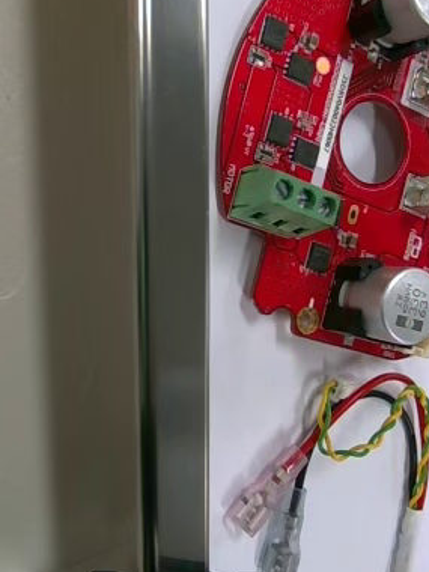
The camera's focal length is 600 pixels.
[request] Check whether the distance from the camera to the point at (360, 408) is below 0.1m.
[reply] no
[request] Given the round red circuit board near (375, 145) and the point at (404, 527), return the one closer to the camera.
[reply] the round red circuit board near (375, 145)
[request] What's the distance to the point at (324, 100) from the camera position in metres?
[reply] 0.127m
[request] What's the difference between how far the point at (351, 348) is and how far the point at (80, 365) is from the camera in metres?
[reply] 0.030m
[request] Depth reading at the point at (47, 32) in metres?
[reply] 0.099m
